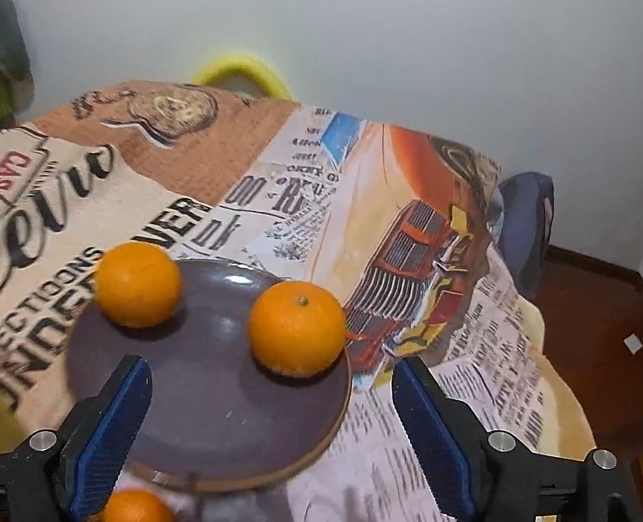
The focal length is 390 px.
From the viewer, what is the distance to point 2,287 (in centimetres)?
25.0

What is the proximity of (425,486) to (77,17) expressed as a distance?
159.9cm

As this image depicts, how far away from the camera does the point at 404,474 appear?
8.65 inches

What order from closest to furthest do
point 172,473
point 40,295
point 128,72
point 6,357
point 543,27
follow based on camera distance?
1. point 172,473
2. point 6,357
3. point 40,295
4. point 543,27
5. point 128,72

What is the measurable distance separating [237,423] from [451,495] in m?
0.185

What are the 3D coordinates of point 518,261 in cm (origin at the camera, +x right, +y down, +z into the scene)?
(68.0, 0.1, 121.8)

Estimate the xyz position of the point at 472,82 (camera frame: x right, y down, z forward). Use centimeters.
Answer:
(53.0, -59.8, 116.0)

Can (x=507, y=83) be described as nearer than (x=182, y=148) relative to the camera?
No

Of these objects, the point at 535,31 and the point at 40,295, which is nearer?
the point at 40,295

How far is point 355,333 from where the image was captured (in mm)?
311

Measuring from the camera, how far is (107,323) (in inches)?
9.77

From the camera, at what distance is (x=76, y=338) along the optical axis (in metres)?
0.220

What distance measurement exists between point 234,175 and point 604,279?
192.9cm

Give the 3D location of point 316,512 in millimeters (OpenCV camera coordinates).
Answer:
(2, 147, 195)

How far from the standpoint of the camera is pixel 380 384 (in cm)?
27.3

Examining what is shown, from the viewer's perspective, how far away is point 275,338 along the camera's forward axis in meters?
0.242

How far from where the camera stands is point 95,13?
1.006m

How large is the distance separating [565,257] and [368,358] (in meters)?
1.711

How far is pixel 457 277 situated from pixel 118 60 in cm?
135.5

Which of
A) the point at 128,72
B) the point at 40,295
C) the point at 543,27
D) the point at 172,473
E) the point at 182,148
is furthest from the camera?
the point at 128,72

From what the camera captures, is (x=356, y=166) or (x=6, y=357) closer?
(x=6, y=357)

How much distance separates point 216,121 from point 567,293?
5.133 feet

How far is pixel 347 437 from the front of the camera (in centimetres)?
23.6
